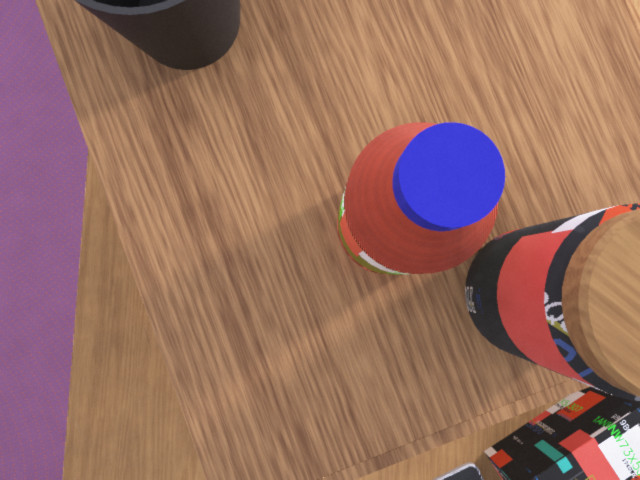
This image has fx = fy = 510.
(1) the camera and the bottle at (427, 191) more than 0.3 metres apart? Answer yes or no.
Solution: no
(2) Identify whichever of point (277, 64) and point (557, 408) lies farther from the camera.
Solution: point (557, 408)
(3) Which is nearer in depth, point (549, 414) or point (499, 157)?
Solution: point (499, 157)
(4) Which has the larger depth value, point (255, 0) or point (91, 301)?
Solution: point (91, 301)
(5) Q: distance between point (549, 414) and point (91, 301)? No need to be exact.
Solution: 0.52 metres
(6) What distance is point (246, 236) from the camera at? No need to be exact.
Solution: 0.28 metres
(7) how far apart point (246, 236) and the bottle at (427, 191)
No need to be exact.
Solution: 0.15 metres
